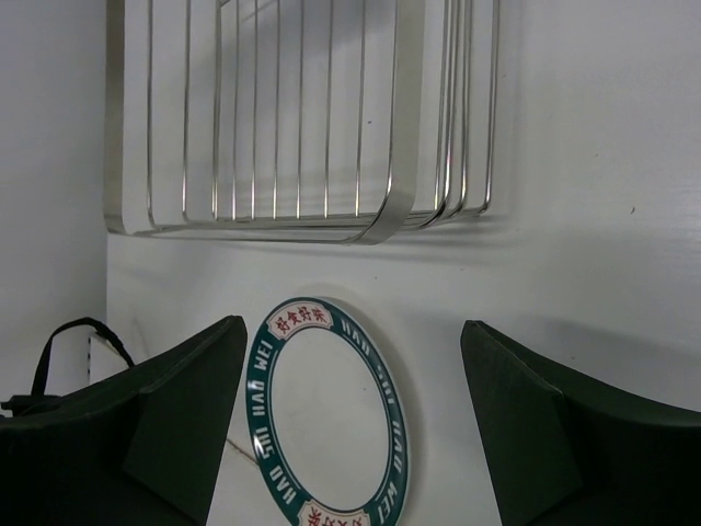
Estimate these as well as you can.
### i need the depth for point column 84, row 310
81.6 cm

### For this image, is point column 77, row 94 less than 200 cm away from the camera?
yes

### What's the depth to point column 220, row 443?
12.4 cm

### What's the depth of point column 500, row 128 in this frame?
22.3 cm

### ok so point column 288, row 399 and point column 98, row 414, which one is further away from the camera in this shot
point column 288, row 399

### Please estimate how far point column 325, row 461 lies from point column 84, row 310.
70.8 cm

